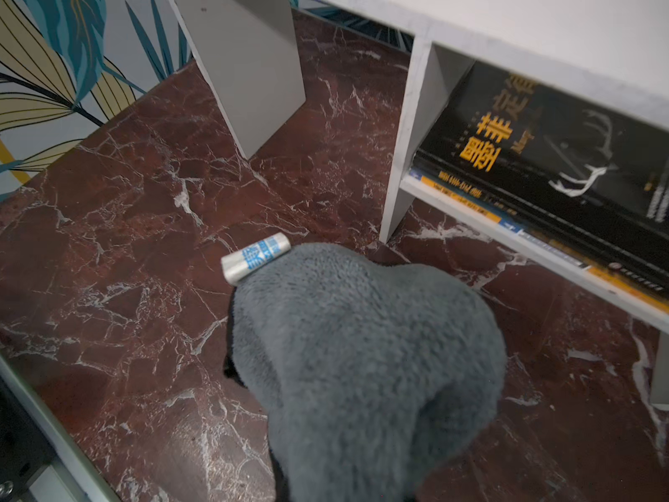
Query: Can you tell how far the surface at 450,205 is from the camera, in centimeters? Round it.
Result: 24
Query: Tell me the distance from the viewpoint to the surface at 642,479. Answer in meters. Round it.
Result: 0.25
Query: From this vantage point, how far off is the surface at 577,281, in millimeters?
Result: 216
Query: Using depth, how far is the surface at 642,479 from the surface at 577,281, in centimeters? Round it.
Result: 21
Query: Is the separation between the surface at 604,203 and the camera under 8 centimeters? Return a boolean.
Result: False
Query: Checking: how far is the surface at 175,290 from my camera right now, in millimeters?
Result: 362
